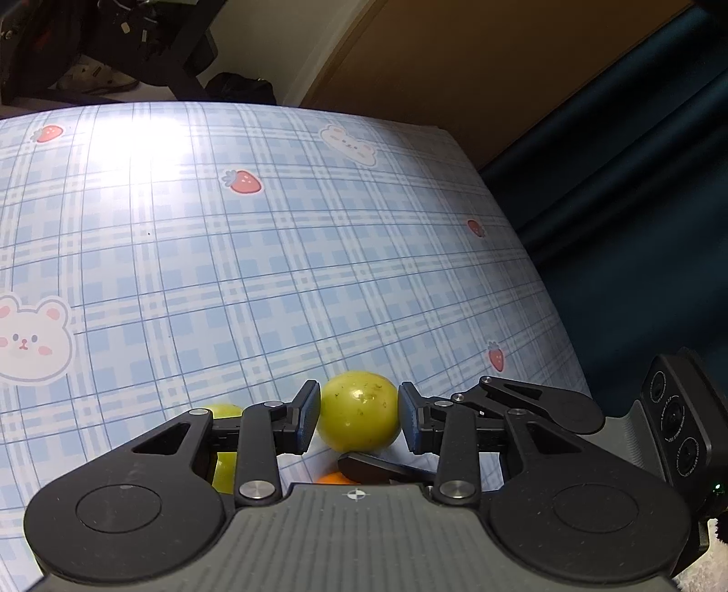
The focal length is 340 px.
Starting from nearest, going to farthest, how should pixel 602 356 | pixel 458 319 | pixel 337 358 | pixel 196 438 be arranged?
pixel 196 438
pixel 337 358
pixel 458 319
pixel 602 356

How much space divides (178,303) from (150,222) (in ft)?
0.187

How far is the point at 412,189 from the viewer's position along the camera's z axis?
13.26 inches

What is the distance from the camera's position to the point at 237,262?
0.197 metres

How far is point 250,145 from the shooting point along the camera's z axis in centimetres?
24.0

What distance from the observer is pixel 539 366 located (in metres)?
0.339

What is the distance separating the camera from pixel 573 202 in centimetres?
43.6

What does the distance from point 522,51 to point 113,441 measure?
0.555 meters

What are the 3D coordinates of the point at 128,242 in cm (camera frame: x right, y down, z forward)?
(-14.0, -3.7, 15.9)

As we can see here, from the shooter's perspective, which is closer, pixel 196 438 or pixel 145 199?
pixel 196 438

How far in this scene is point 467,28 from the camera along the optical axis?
305 millimetres

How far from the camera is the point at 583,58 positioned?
12.24 inches

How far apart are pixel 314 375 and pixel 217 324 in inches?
2.49

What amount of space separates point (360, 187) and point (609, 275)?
0.370 m

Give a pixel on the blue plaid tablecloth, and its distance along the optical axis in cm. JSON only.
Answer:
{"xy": [282, 255], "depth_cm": 21.7}

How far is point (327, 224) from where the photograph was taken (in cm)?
25.1

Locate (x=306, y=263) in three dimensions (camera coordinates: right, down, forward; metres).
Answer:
(-0.042, -0.029, 0.226)

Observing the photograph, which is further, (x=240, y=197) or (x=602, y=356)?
(x=602, y=356)
